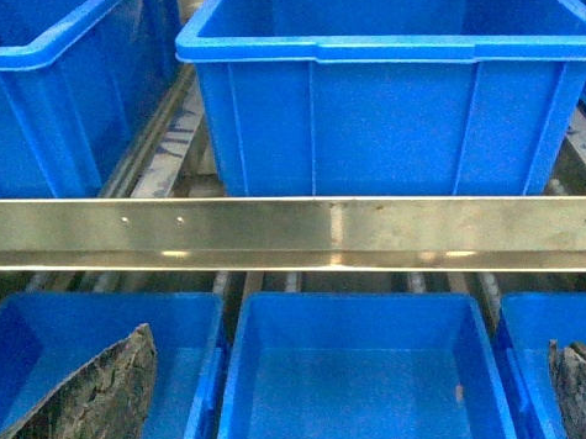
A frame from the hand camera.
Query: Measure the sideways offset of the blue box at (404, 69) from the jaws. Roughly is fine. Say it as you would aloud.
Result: Right by six centimetres.
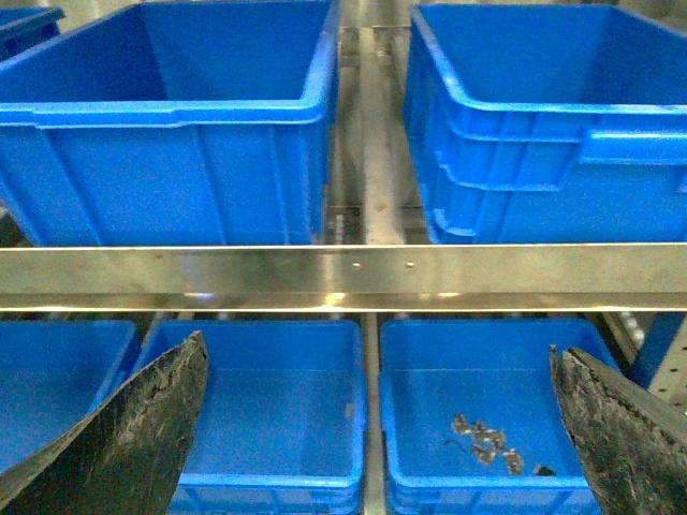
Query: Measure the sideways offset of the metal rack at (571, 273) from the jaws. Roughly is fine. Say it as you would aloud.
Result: Right by twenty-one centimetres.
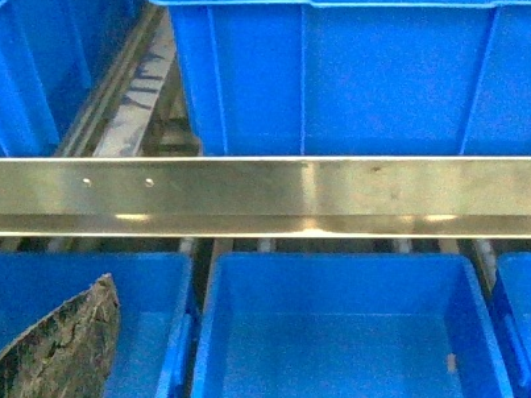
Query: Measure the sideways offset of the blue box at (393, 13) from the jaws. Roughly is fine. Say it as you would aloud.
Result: Right by seven centimetres.
